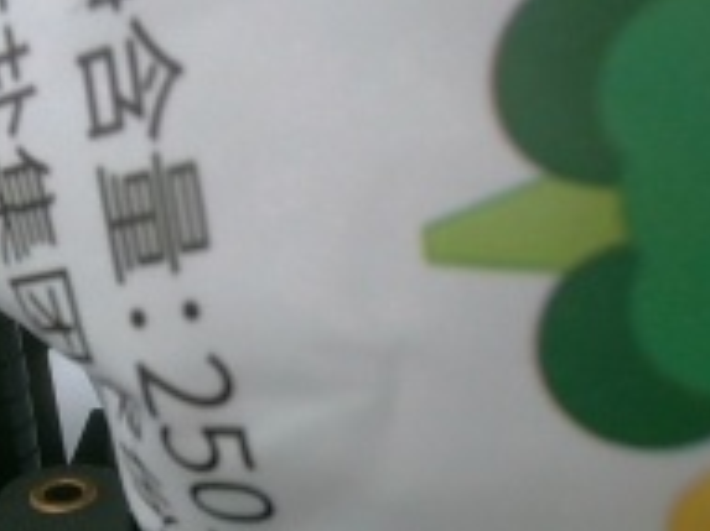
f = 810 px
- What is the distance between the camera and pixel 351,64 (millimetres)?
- Pixel 351,64 sits about 50 millimetres away.
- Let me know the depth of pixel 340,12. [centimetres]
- The depth is 5.0 centimetres.
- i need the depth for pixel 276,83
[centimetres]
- Close to 5.2 centimetres.
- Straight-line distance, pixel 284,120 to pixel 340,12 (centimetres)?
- 0.7 centimetres
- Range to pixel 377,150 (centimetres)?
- Depth: 5.1 centimetres.
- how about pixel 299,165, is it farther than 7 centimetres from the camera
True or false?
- False.
